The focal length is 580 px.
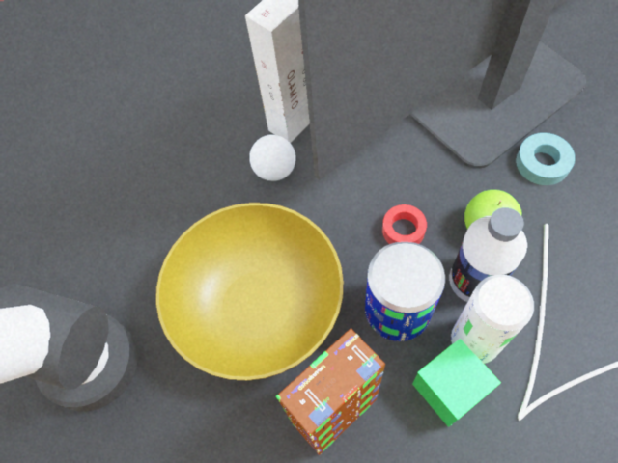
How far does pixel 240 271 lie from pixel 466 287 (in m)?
0.258

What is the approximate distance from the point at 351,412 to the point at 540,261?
0.300 meters

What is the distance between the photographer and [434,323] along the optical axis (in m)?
0.654

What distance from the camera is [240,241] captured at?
27.09 inches

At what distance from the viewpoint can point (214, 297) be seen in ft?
2.219

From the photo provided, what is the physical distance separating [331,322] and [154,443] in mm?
228

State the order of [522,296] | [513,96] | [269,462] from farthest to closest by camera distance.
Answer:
[513,96], [269,462], [522,296]

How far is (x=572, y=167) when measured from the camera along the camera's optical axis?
0.730 m

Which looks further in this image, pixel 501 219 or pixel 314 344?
pixel 314 344

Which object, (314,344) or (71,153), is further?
(71,153)

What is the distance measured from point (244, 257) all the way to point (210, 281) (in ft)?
0.162

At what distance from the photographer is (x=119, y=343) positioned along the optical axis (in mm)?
629

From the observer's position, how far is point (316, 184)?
0.741m

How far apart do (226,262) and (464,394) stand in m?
0.302

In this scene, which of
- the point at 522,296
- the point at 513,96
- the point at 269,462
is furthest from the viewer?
the point at 513,96

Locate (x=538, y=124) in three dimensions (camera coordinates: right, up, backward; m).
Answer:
(0.295, 0.137, -0.752)

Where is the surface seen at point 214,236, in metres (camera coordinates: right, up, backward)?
(-0.109, -0.006, -0.677)

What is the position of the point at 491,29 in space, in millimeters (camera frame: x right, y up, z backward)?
(203, 226, -652)

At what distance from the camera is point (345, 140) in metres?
0.612

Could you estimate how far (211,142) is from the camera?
0.780 meters

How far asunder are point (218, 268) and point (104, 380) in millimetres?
173

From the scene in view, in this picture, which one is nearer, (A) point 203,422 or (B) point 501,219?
(B) point 501,219

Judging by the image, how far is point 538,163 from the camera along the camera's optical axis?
0.714 meters
